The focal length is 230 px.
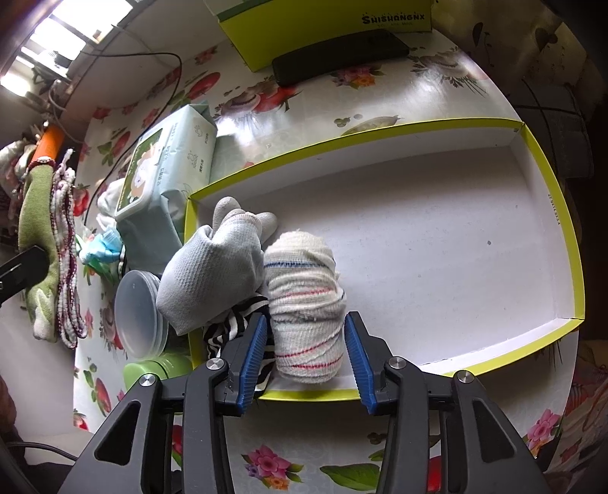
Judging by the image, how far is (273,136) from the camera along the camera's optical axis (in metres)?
0.201

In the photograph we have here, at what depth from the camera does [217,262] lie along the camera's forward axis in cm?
12.2

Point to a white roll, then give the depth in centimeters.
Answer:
(306,304), 10.0 centimeters

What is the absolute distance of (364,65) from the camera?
18.7 cm

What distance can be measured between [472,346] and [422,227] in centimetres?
8.8

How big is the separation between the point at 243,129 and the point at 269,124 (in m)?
0.031

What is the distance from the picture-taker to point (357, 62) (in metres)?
0.187

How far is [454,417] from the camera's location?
5.0cm

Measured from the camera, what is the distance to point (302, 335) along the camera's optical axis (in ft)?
0.326

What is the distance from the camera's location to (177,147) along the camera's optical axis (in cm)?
16.4

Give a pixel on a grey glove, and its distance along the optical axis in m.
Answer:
(211,274), 0.123 m

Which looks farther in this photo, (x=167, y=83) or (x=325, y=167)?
(x=167, y=83)

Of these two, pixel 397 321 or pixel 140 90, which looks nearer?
pixel 397 321

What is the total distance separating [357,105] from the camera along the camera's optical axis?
179 millimetres

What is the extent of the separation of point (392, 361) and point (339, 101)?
218mm

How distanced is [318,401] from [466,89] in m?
0.298

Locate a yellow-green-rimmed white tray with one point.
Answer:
[547, 213]

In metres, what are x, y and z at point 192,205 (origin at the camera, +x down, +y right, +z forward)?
(-0.044, -0.092, 0.175)

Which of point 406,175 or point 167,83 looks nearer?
point 406,175

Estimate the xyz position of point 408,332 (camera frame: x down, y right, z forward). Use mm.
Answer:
(47, 67, 132)
